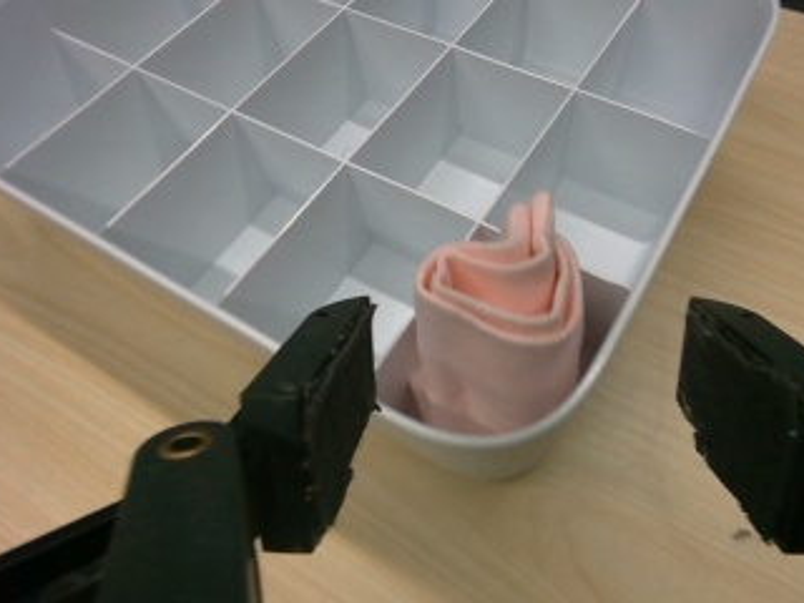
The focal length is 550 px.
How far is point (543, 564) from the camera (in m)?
0.20
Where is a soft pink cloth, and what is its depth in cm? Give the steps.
Pixel: (498, 290)
Edge pixels: (415, 312), (581, 312)
Apparent size = 581 - 415 = 166 px
Real size ≈ 4.4 cm
Distance from the camera = focal length × real size / apparent size = 550 × 4.4 / 166 = 14.6 cm
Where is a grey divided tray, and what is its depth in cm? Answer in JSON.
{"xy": [265, 144], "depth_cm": 23.7}
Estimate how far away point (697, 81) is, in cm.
28.1
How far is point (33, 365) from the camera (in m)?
0.24
